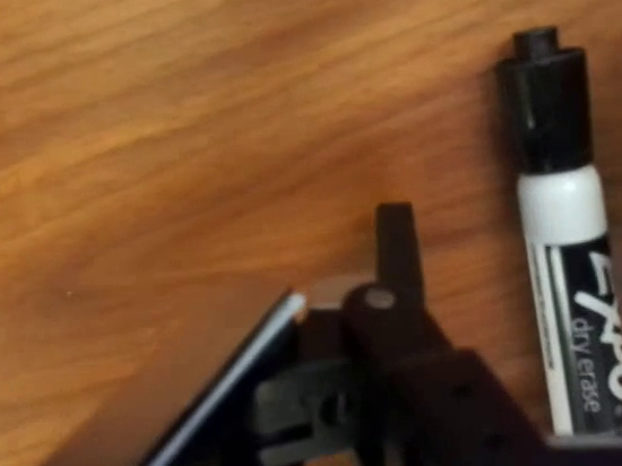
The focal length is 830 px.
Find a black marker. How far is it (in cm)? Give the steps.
Location: (569, 223)
Edges: (526, 239), (606, 228)
Apparent span = sqrt((606 - 526)**2 + (239 - 228)**2) = 81 px
Actual span ~ 1.5 cm
Distance = focal length * actual span / apparent span = 830 * 1.5 / 81 = 15.4 cm
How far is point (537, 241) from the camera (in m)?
0.157
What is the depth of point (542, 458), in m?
0.085
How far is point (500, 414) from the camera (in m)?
0.092
